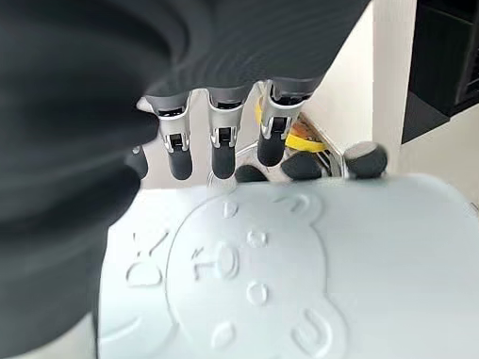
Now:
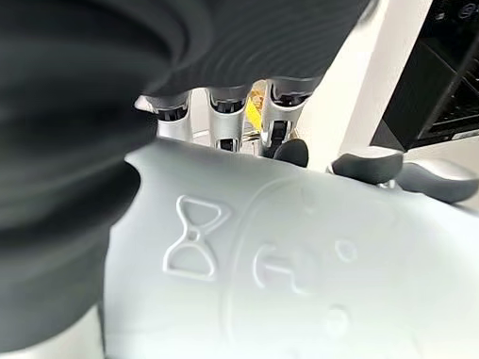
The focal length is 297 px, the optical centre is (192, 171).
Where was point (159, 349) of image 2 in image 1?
out of view
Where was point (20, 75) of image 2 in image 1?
on the gripper
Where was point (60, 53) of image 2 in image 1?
on the gripper
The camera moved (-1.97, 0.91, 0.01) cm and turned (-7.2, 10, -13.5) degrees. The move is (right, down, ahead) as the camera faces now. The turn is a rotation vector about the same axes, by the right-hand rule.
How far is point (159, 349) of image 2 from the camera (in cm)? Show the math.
Match in image 1: out of view, so can't triangulate
Depth ≈ 7.5 cm
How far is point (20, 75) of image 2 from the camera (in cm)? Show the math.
Match in image 1: it moves with the camera, so can't triangulate
Depth ≈ 4.5 cm
